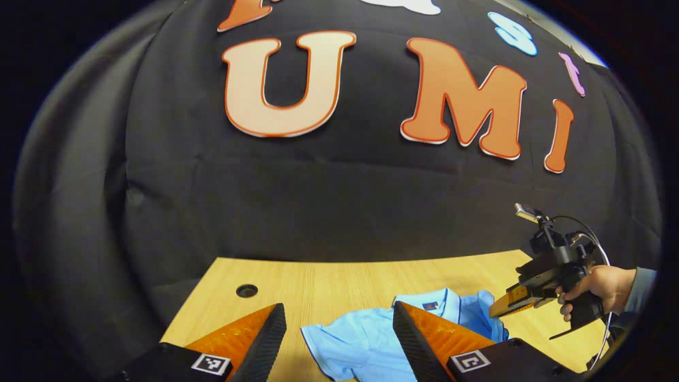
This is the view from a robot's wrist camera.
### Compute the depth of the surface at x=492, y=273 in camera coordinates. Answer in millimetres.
Seen from the camera, the surface at x=492, y=273 lies at a depth of 538 millimetres.

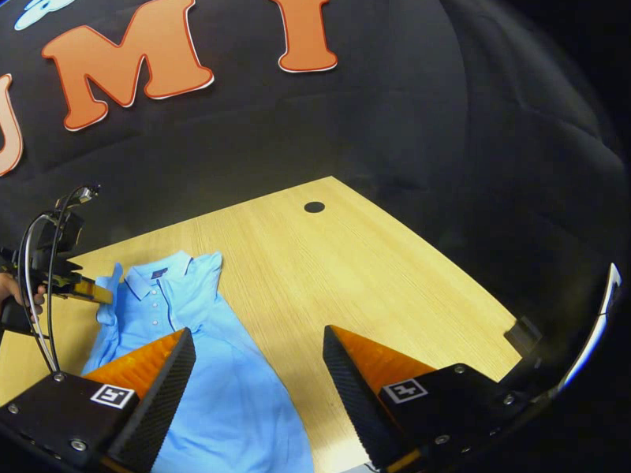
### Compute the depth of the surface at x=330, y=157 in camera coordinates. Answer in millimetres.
Seen from the camera, the surface at x=330, y=157 lies at a depth of 705 millimetres.

